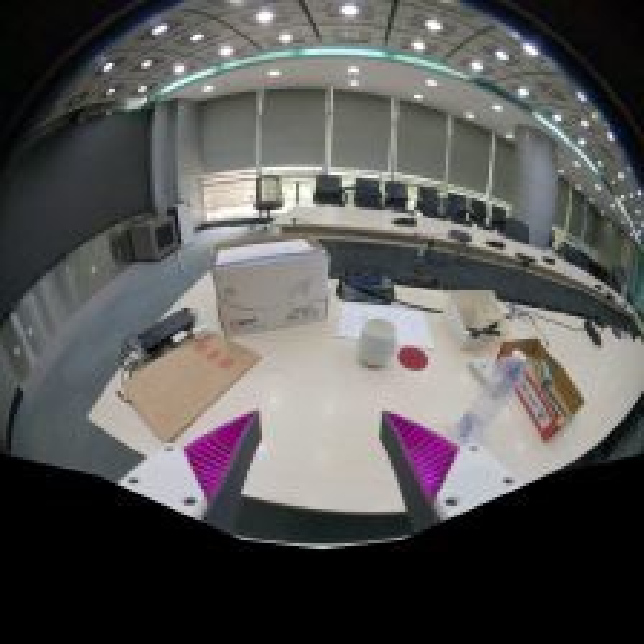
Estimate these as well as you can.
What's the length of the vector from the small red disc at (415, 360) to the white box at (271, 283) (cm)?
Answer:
44.2 centimeters
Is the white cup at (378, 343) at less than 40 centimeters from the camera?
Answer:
no
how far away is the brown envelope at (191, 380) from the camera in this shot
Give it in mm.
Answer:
553 millimeters
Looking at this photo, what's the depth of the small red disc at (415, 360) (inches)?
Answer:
25.7 inches
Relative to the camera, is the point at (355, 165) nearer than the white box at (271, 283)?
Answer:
no
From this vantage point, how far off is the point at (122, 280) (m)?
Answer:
2.683 meters
